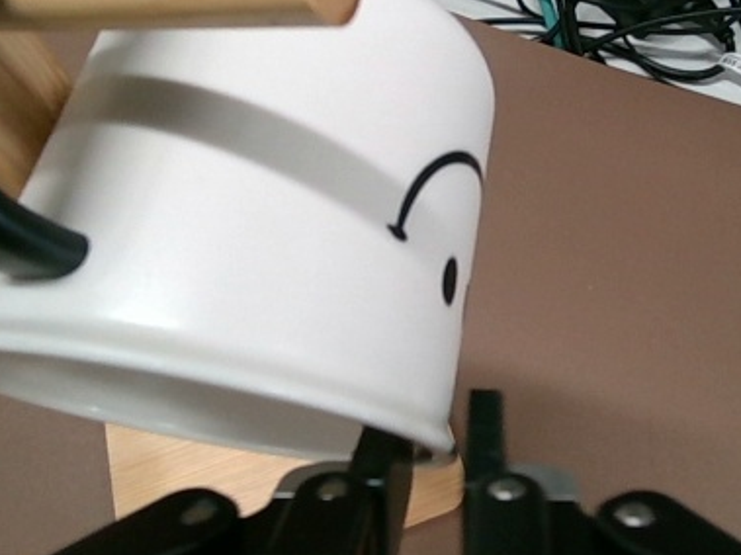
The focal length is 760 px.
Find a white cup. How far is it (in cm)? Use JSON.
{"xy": [272, 186], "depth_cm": 12.1}
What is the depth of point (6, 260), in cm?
10.6
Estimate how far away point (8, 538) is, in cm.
35.3
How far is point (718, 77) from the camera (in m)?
0.498
